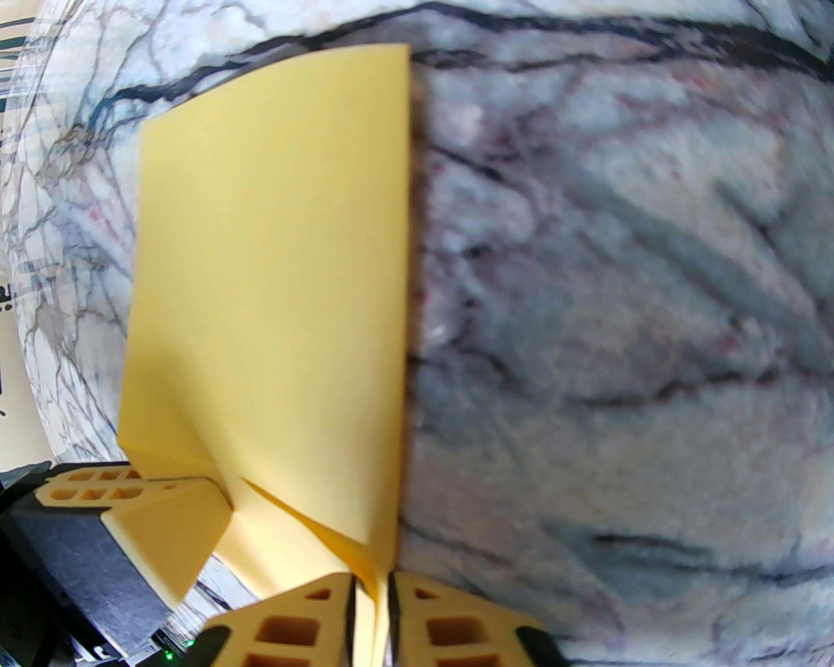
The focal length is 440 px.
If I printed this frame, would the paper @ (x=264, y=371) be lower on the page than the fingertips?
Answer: No.
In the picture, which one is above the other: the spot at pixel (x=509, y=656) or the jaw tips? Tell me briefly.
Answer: The jaw tips appear above the spot at pixel (x=509, y=656) in the picture.
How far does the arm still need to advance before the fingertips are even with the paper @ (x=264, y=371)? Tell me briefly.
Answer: Depth-wise, along the approach, the paper @ (x=264, y=371) lies in front of the fingers by 2.4 cm.
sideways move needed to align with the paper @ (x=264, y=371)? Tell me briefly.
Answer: Laterally, the paper @ (x=264, y=371) lies away from the gripper tips by 2.7 cm left.
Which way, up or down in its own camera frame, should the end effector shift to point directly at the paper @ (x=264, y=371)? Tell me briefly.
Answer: Pointing the TCP at the paper @ (x=264, y=371) means moving it in the image up.
